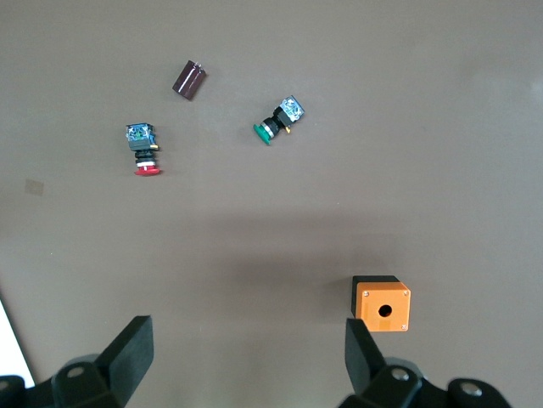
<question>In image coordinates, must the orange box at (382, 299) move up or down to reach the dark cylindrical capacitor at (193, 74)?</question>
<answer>Up</answer>
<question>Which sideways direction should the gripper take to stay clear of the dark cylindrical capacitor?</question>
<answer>Right</answer>
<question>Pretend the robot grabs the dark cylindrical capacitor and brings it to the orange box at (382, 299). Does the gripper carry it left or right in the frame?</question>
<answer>Right</answer>
